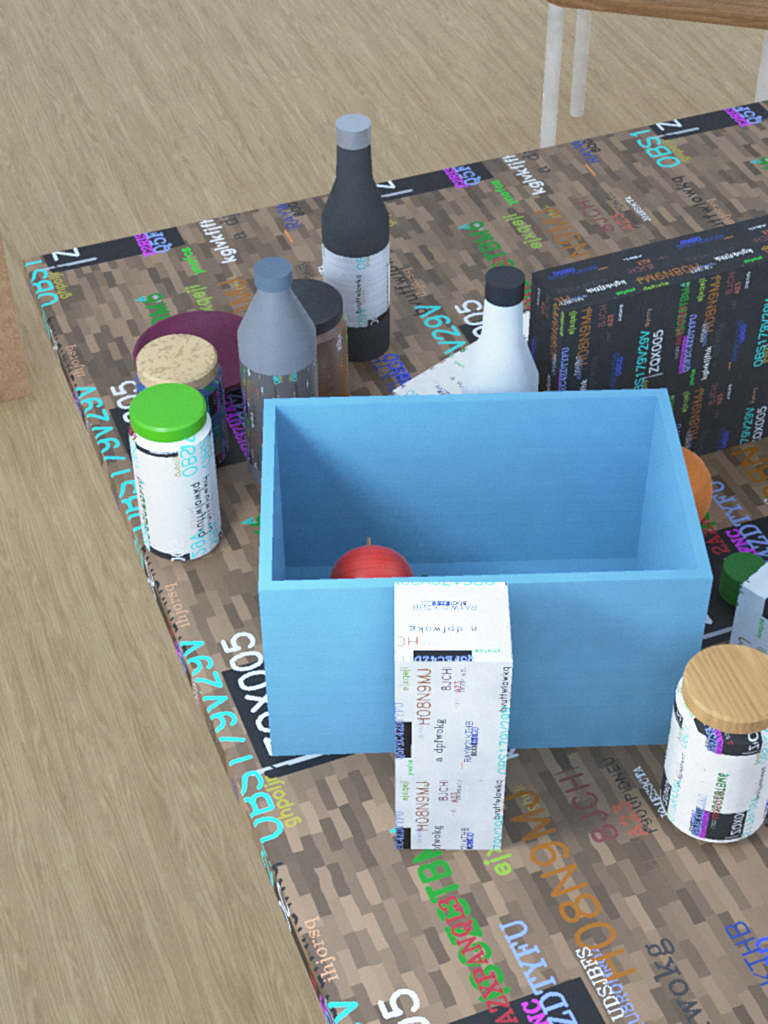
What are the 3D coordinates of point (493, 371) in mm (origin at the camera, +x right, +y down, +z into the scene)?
(84, -108, 1327)

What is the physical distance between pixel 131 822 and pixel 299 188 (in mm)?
1552

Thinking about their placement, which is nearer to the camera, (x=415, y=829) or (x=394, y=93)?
(x=415, y=829)

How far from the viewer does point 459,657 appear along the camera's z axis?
3.489 ft

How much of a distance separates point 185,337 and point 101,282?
0.276 meters

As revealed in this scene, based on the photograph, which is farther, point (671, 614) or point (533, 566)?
point (533, 566)

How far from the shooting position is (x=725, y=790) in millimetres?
1149

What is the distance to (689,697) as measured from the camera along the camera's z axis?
3.687 ft

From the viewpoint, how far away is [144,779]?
2333mm

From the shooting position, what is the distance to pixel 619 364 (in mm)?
1383

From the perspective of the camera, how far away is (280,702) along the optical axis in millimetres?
1215

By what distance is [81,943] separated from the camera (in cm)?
214.5

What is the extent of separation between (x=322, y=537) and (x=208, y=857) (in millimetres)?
982

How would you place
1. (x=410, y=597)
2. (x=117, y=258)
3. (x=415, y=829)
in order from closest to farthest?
(x=410, y=597), (x=415, y=829), (x=117, y=258)

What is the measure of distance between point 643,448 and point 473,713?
12.54 inches

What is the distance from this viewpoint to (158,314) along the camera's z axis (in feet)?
5.418

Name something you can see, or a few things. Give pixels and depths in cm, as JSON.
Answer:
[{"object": "box", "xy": [451, 713], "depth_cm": 109.5}, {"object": "jar", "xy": [719, 745], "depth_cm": 112.1}]

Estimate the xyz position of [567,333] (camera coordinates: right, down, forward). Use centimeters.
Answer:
(14.2, -13.8, 133.9)
